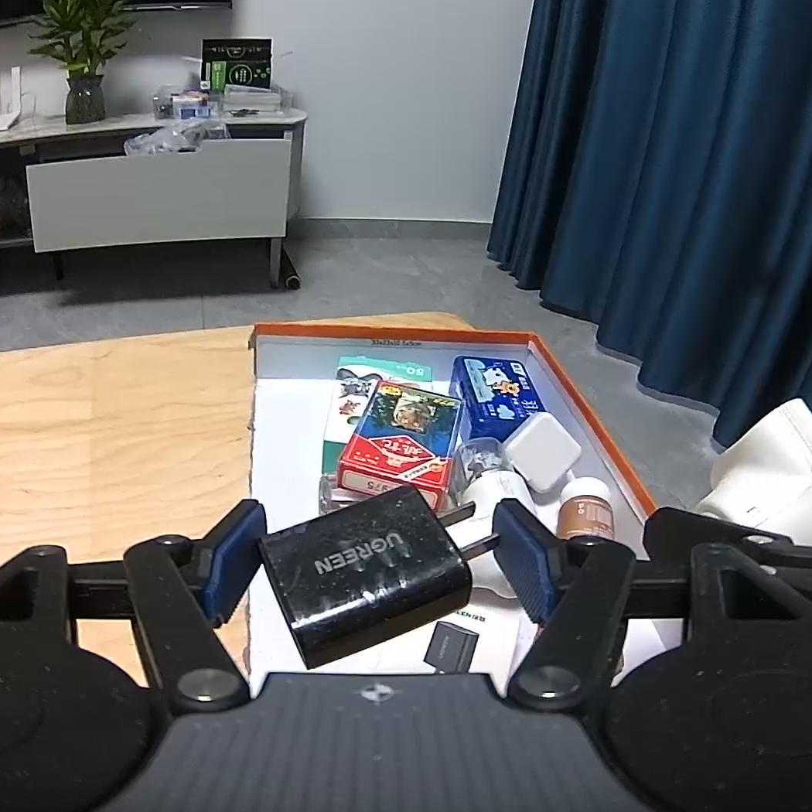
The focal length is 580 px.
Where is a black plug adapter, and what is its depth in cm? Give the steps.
Position in the image: (376, 569)
Opposite edges: (280, 605), (452, 540)
Span in the image = √((452 - 280)² + (605 - 540)²) = 184 px
Real span ≈ 4.2 cm
Distance = focal length · real span / span in the image = 580 · 4.2 / 184 = 13.2 cm
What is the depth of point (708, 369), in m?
1.203
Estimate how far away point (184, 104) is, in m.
1.268
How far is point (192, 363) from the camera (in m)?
0.478
